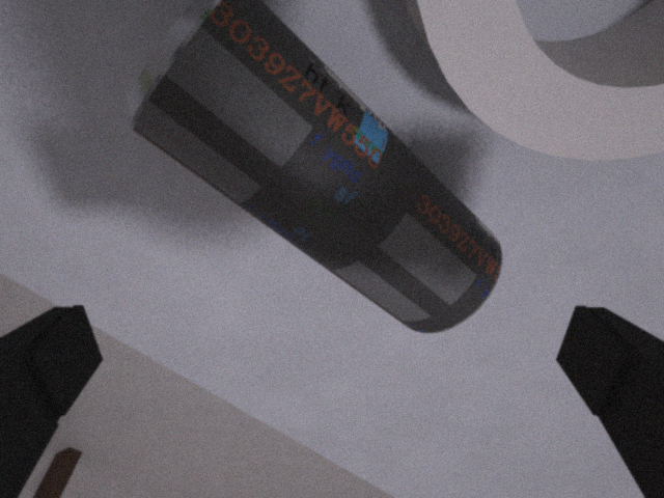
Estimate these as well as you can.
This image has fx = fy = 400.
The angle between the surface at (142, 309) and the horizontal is 0 deg.
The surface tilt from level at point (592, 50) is 90 deg.
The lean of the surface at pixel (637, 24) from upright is 0 deg.
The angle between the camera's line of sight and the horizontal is 50 deg.
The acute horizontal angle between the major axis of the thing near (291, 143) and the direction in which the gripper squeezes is 43 deg.
